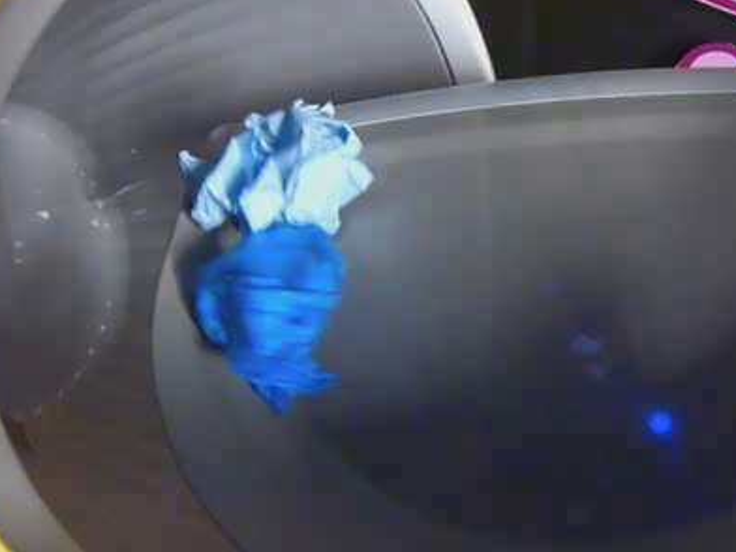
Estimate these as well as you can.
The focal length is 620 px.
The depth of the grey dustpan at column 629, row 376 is 13cm.
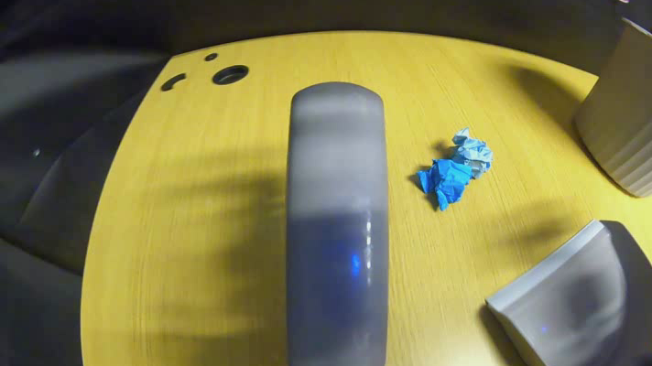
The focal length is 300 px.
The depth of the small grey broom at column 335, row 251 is 10cm.
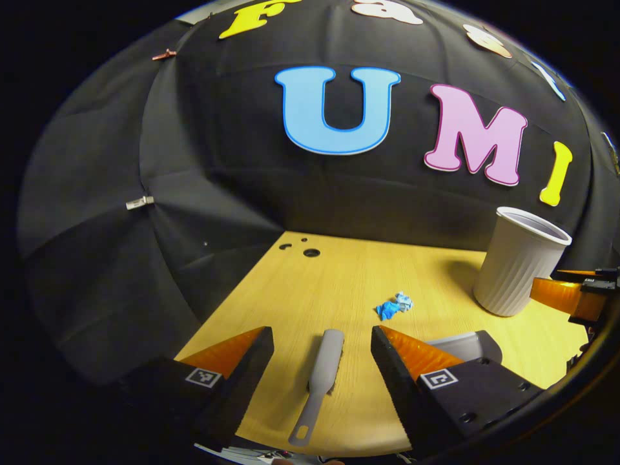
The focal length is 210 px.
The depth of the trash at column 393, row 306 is 39cm.
